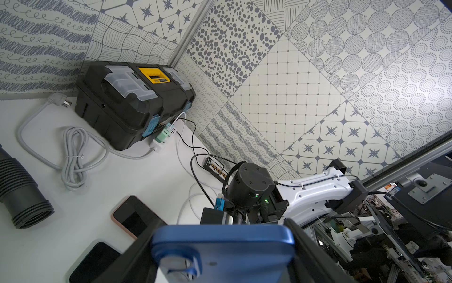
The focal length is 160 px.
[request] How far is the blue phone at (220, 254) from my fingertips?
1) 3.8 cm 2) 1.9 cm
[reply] 2)
